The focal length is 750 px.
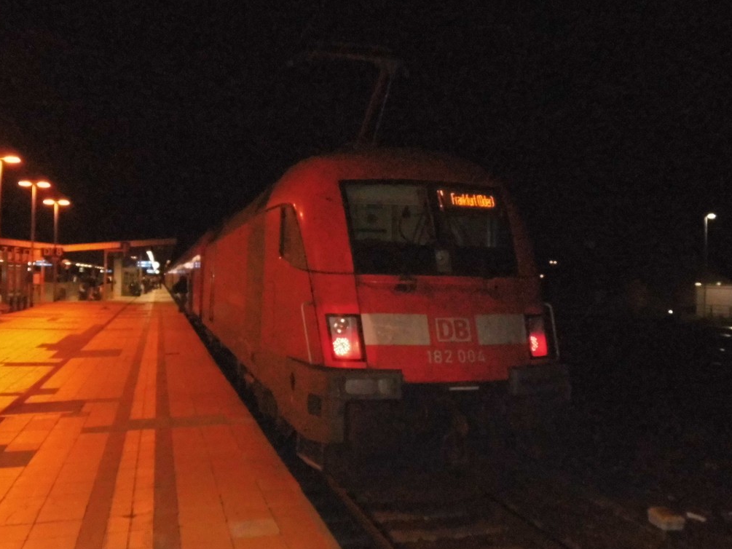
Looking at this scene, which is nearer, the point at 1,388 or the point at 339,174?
the point at 339,174

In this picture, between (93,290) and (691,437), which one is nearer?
(691,437)

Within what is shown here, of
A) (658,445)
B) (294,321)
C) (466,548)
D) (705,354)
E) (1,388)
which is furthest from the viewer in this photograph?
(705,354)

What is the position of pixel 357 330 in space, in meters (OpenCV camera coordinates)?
(-0.07, 0.44, 5.89)

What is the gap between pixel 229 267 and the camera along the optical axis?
11571 millimetres

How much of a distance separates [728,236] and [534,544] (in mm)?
56140

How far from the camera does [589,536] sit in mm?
5549

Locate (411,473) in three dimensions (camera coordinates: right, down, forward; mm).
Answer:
(402, 1752, 6583)

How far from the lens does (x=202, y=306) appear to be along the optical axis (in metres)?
18.1

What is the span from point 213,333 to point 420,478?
9412 millimetres

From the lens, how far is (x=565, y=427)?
6.46 metres

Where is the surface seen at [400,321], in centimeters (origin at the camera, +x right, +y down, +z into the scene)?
(27, 38, 598)

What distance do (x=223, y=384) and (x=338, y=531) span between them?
6.59 metres

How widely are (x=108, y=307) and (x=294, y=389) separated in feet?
103

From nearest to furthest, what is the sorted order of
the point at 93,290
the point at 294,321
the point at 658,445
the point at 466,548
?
the point at 466,548 < the point at 294,321 < the point at 658,445 < the point at 93,290

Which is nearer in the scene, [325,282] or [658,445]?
[325,282]

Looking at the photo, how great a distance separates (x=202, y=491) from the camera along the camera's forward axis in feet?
20.5

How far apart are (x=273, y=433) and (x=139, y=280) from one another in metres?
53.9

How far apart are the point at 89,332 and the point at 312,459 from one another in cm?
1693

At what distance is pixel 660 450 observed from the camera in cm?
864

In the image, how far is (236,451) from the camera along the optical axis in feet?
25.2

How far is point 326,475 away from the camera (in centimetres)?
718

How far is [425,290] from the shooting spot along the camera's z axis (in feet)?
20.3
